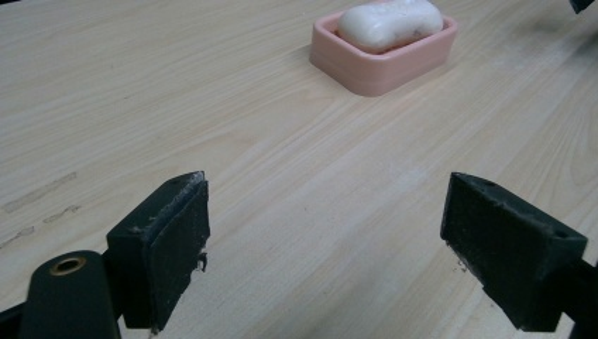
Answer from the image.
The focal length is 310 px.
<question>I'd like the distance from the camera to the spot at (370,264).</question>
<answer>6.5 in</answer>
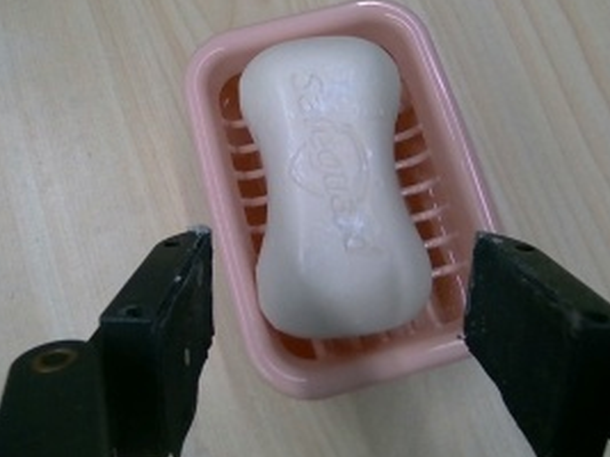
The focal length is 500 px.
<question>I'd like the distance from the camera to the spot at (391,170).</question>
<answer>5.7 in</answer>
